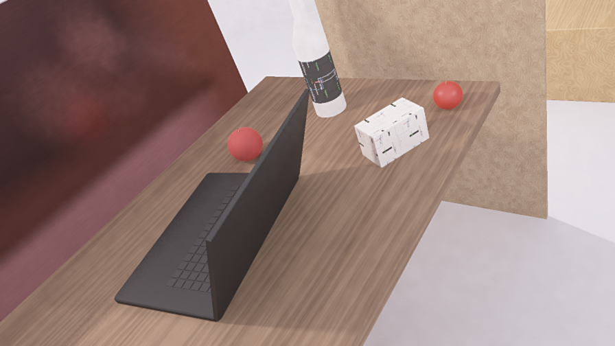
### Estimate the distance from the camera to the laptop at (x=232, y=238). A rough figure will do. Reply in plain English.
Looking through the camera, the laptop at (x=232, y=238) is about 679 mm away.

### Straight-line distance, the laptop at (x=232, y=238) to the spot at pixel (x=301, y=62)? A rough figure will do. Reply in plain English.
From the laptop at (x=232, y=238) to the spot at pixel (x=301, y=62) it is 524 mm.

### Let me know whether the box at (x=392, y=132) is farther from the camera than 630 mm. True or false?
true

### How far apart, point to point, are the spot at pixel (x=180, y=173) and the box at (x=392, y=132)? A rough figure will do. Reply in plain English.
The direct distance between the spot at pixel (x=180, y=173) and the box at (x=392, y=132) works out to 536 mm.

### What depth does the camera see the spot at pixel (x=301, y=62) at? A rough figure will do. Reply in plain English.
Measured from the camera, the spot at pixel (x=301, y=62) is 1066 mm away.

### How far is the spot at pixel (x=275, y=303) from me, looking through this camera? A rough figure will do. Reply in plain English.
Measured from the camera, the spot at pixel (x=275, y=303) is 754 mm away.

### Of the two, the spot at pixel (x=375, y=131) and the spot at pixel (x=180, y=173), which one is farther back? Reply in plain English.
In terms of distance to the camera, between the spot at pixel (x=375, y=131) and the spot at pixel (x=180, y=173) the larger belongs to the spot at pixel (x=180, y=173).

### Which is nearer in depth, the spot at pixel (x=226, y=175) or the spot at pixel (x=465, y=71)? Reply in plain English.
Of the spot at pixel (x=226, y=175) and the spot at pixel (x=465, y=71), the shallower in depth is the spot at pixel (x=226, y=175).

